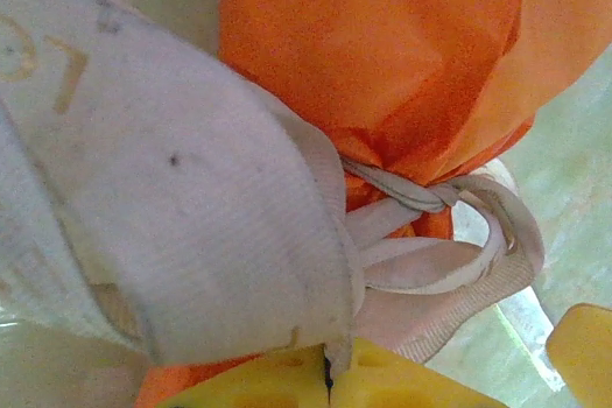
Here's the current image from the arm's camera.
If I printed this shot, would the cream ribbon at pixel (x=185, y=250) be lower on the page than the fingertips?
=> no
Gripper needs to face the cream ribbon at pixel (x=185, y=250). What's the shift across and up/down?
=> 18 millimetres to the left, then 37 millimetres up
